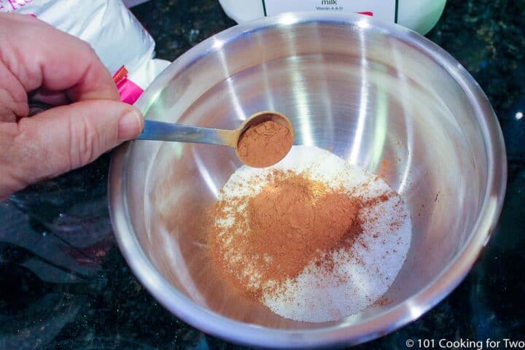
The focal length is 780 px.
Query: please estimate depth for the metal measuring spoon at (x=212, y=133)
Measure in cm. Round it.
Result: Roughly 40cm from the viewpoint.
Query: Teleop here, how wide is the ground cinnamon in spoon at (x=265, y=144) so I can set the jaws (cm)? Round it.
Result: The ground cinnamon in spoon at (x=265, y=144): about 3cm.
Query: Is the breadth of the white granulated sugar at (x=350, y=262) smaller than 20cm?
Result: Yep
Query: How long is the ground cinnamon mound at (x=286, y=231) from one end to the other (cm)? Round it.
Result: About 8cm.
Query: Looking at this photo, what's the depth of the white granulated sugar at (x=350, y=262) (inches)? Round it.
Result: Around 16in.
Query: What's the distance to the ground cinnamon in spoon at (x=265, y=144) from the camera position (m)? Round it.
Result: Approximately 0.42m.
